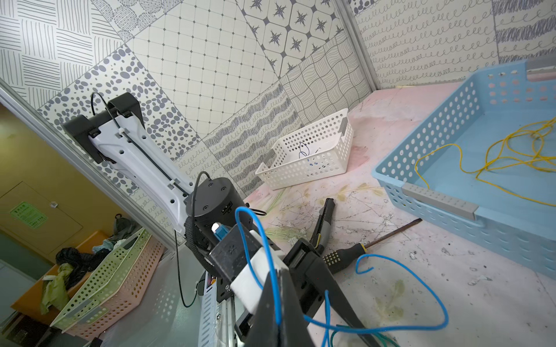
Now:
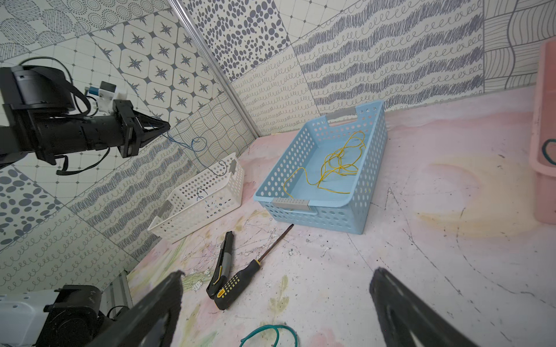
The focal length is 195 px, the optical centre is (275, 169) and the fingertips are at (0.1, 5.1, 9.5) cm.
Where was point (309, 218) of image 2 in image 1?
[458, 224]
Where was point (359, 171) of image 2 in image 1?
out of view
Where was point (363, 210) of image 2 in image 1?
out of view
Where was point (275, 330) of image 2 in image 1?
[381, 340]
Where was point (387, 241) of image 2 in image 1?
out of view
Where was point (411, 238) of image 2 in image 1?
out of view
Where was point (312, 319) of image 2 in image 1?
out of view
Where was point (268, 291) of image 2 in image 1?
[374, 288]
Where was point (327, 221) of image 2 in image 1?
[496, 242]
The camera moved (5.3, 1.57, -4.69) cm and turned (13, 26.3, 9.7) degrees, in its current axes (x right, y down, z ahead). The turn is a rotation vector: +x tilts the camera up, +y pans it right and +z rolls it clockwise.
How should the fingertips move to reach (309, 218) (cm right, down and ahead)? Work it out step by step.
Match in image 1: (458, 224)
Lens distortion: small
With the camera's turn undone = (458, 224) rotated by (-13, -26.3, -9.7) degrees = (348, 235)
Shift in x = 348 - 309 = 39 px
Pixels from centre = 348 - 275 = 73 px
Depth = (focal length × move right - pixels from centre × move ahead) / shift = (195 × 5.3 - 73 × (-4.69)) / 39 = (1033.5 - (-342.37)) / 39 = 1375.87 / 39 = 35.3 cm
Right of the camera ≈ 6.2 cm
Down from the camera ≈ 8.2 cm
Offset = (right, down, depth) - fingertips = (6.2, 8.2, 35.3) - (0.1, 5.1, 9.5) = (6.1, 3.1, 25.8) cm
Between the fingers? no
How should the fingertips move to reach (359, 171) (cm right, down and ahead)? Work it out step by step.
Match in image 1: out of view, so can't triangulate
Depth ≈ 29.8 cm
Right of the camera = (x - centre x) × depth / focal length = (359 - 275) × 29.8 / 195 = 12.8 cm
Down from the camera = (y - centre y) × depth / focal length = (171 - 169) × 29.8 / 195 = 0.3 cm
Offset = (right, down, depth) - fingertips = (12.8, 0.3, 29.8) - (0.1, 5.1, 9.5) = (12.7, -4.8, 20.3) cm
Between the fingers? no
